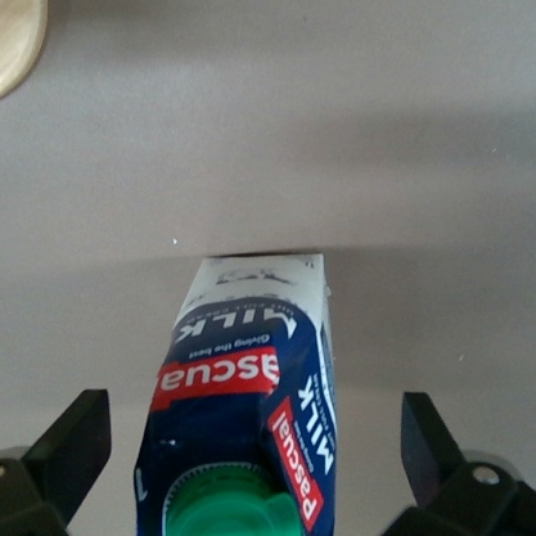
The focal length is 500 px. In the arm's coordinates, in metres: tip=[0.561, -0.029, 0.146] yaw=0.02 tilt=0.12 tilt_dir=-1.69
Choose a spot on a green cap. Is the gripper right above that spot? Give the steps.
Green cap: at (226, 500)
Where the gripper would land: (255, 421)
Error right in the image ≈ -0.004 m
Error up in the image ≈ 0.004 m
Image right, in the arm's axes = (cos(yaw), sin(yaw)) = (cos(0.02), sin(0.02)) = (1.000, 0.020)
Image up, in the arm's axes = (-sin(yaw), cos(yaw)) = (-0.020, 1.000)
Move = error right × image right + error up × image up = -0.004 × (1.000, 0.020) + 0.004 × (-0.020, 1.000) = (-0.004, 0.004) m
Goal = tip + move = (0.561, -0.029) + (-0.004, 0.004) = (0.557, -0.025) m
Length of the move = √((-0.004)² + 0.004²) = 0.006 m
Lined up (within 0.02 m)? 0.006 < 0.02, so yes
